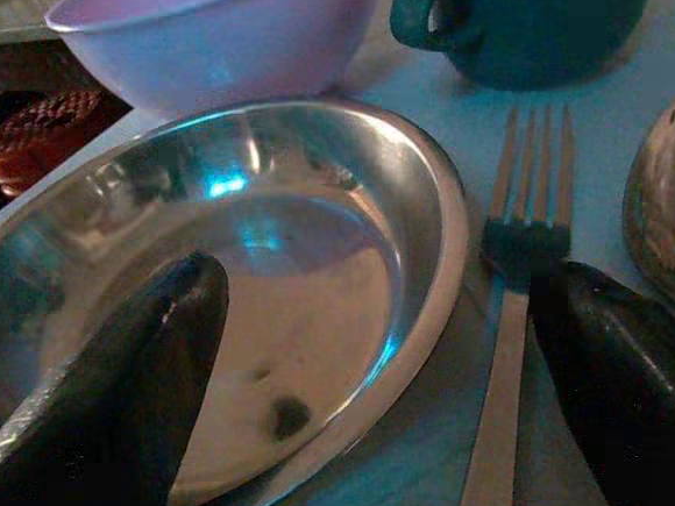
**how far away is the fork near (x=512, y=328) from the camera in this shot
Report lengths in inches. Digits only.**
4.1

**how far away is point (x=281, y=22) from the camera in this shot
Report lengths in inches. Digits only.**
6.2

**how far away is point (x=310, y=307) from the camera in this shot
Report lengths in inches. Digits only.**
5.3

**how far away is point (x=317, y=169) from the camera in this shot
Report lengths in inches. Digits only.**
6.3

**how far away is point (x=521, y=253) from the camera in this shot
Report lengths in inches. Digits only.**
4.7

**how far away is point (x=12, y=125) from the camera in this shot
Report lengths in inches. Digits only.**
40.1

